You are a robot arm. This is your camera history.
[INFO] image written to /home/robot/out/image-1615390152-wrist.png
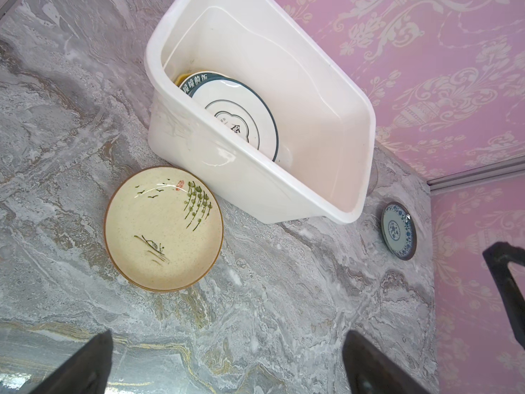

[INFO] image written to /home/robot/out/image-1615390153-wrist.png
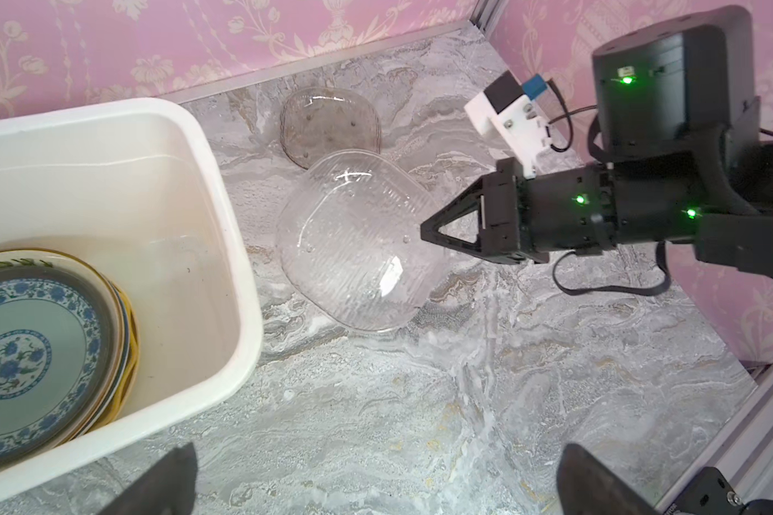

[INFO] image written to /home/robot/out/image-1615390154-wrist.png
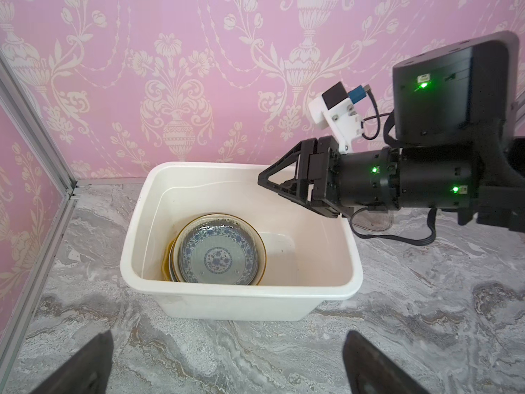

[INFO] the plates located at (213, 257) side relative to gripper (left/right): left
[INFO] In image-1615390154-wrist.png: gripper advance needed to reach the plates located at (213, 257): 12.4 inches
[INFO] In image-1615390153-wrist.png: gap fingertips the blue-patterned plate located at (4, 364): 15.2 inches
